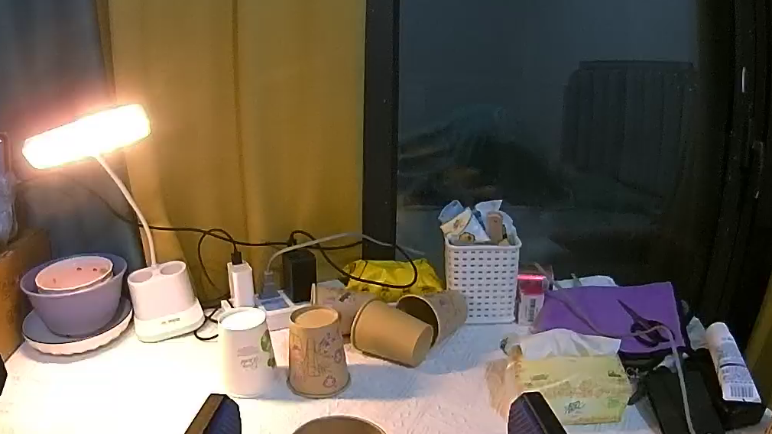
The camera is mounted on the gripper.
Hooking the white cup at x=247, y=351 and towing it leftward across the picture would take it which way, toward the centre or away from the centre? away from the centre
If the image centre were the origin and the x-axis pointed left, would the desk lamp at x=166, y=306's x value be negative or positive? positive
